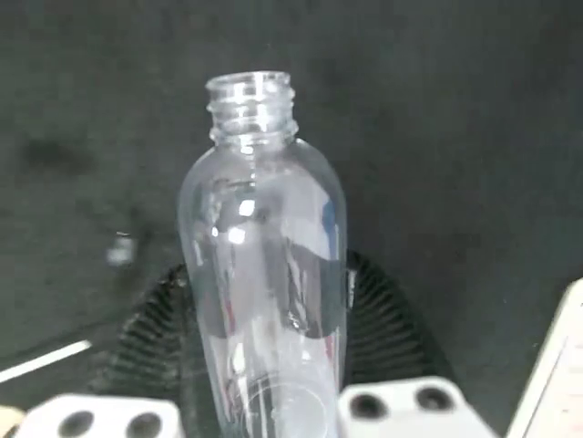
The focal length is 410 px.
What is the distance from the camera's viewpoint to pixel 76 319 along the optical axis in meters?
0.153

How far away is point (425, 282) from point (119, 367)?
122 millimetres

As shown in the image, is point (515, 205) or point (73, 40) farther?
point (515, 205)

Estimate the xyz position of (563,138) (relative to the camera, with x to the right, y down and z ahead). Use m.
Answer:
(0.103, -0.028, 0.153)

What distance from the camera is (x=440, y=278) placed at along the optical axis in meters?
0.168

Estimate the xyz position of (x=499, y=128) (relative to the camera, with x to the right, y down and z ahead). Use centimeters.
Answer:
(7.7, -3.1, 14.9)

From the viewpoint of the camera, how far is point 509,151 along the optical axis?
0.153m

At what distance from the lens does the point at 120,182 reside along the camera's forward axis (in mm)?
138

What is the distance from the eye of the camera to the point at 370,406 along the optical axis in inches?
3.09

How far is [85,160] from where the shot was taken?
0.443ft

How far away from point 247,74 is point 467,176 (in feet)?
0.290

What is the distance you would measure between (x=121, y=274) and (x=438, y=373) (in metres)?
0.111

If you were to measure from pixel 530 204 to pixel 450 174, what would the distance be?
3.7 centimetres

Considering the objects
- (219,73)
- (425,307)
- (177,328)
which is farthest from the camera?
(425,307)

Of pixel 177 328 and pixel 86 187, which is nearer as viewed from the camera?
pixel 177 328

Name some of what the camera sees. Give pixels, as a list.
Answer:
- clear bottle [262, 236]

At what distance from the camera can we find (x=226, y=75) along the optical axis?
0.131 metres

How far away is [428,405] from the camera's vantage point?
0.254ft
